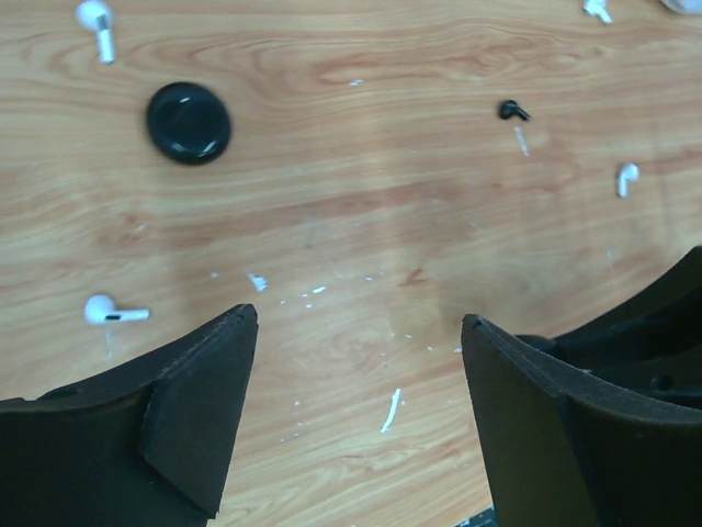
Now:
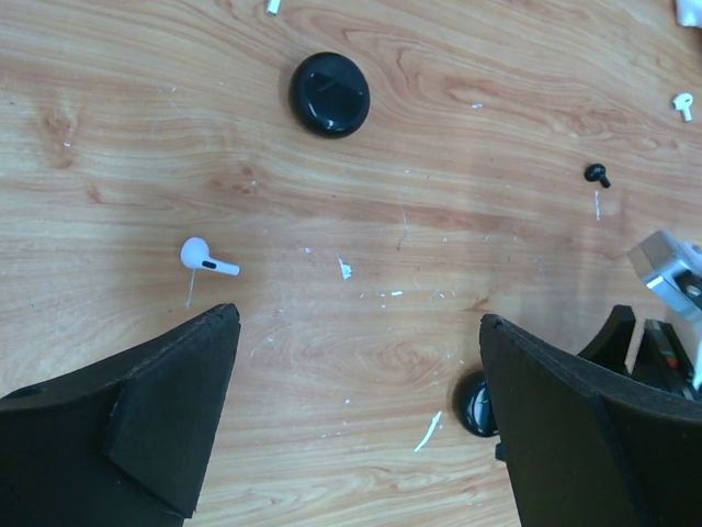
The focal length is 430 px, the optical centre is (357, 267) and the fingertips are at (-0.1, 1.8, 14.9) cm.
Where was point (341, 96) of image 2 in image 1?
[195, 122]
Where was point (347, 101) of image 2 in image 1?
[203, 126]
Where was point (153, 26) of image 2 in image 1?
out of view
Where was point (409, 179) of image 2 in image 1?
[302, 177]
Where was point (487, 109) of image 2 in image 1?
[369, 82]
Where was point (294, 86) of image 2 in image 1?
[150, 126]
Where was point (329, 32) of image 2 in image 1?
[176, 60]
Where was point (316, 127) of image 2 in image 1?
[182, 159]
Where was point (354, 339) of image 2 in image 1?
[287, 344]
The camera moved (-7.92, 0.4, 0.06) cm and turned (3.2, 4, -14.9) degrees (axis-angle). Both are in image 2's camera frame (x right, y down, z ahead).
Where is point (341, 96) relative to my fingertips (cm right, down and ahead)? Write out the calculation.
Match in image 1: (195, 122)
Lens distortion: small
Corrected for the turn = (195, 122) rotated by (-3.2, -4, 14.9) degrees = (204, 104)
Parallax in x = 204 - 341 = -137 px
Pixels from centre = 204 - 357 = -153 px
Depth = (focal length × move right - pixels from centre × move ahead) / parallax = (430 × (-7.92) - (-153) × 0.06) / (-137) = (-3405.6 - (-9.18)) / (-137) = -3396.42 / (-137) = 24.8 cm
Right of the camera = (x - centre x) × depth / focal length = (341 - 357) × 24.8 / 430 = -0.9 cm
Down from the camera = (y - centre y) × depth / focal length = (96 - 267) × 24.8 / 430 = -9.9 cm
From the fingertips = (right, down, depth) - fingertips = (-0.9, -9.9, 24.8) - (-0.1, 1.8, 14.9) = (-0.8, -11.7, 9.9) cm
Between the fingers? no
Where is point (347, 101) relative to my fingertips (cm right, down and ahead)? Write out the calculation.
Match in image 1: (203, 126)
Lens distortion: small
Corrected for the turn = (203, 126) rotated by (-3.2, -4, 14.9) degrees = (211, 110)
Parallax in x = 211 - 347 = -136 px
Pixels from centre = 211 - 357 = -146 px
Depth = (focal length × move right - pixels from centre × move ahead) / parallax = (430 × (-7.92) - (-146) × 0.06) / (-136) = (-3405.6 - (-8.76)) / (-136) = -3396.84 / (-136) = 25.0 cm
Right of the camera = (x - centre x) × depth / focal length = (347 - 357) × 25.0 / 430 = -0.6 cm
Down from the camera = (y - centre y) × depth / focal length = (101 - 267) × 25.0 / 430 = -9.7 cm
From the fingertips = (right, down, depth) - fingertips = (-0.6, -9.7, 25.0) - (-0.1, 1.8, 14.9) = (-0.5, -11.5, 10.1) cm
Between the fingers? no
